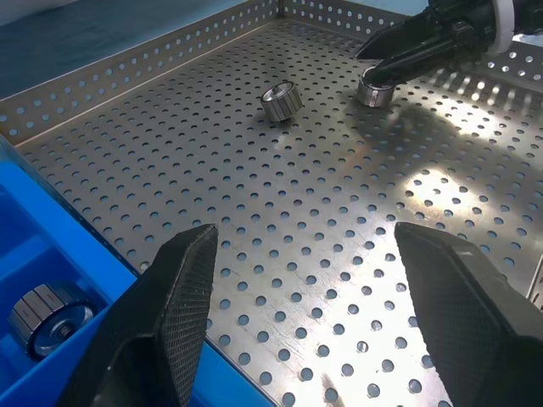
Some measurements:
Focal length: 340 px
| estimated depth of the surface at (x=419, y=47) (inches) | 11.3 |
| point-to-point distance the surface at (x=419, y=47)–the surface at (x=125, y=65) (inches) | 11.5 |
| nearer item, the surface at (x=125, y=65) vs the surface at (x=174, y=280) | surface at (x=174, y=280) |
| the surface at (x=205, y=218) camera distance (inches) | 9.6 |
